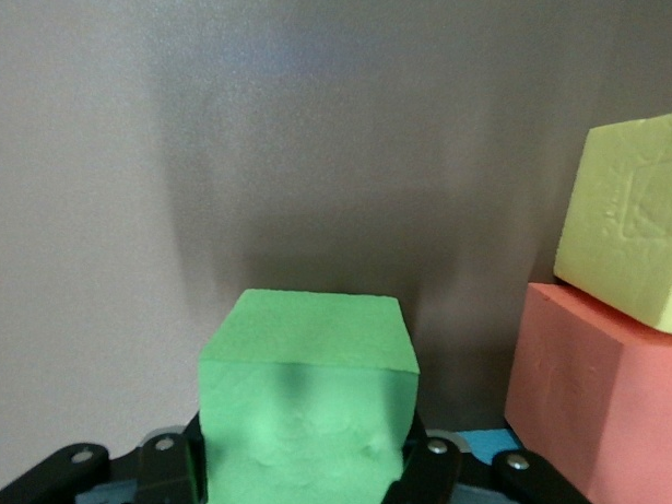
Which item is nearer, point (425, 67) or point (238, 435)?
point (238, 435)

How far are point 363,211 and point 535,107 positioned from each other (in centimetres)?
7.5

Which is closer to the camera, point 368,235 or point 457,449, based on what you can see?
point 457,449

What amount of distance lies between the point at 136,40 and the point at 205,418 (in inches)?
5.05

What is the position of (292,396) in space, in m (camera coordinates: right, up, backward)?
(-0.012, -0.039, -0.113)

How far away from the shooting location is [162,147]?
0.511ft

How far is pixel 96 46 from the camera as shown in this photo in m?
0.148

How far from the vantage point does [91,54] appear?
14.9cm

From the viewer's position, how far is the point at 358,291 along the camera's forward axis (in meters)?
0.169

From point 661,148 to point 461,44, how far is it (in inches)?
2.87

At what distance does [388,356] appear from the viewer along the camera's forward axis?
11.9cm

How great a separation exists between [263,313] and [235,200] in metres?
0.047

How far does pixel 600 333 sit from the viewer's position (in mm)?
125

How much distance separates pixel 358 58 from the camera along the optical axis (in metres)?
0.152

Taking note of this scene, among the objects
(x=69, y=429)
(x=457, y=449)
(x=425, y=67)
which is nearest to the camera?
(x=457, y=449)

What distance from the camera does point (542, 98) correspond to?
156mm

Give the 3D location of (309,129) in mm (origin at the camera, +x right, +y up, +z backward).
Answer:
(-10, 45, -156)

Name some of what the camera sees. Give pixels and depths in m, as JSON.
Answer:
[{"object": "red block", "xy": [591, 401], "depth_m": 0.126}, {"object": "green block", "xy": [305, 412], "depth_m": 0.114}, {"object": "yellow block", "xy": [631, 227], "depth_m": 0.128}]
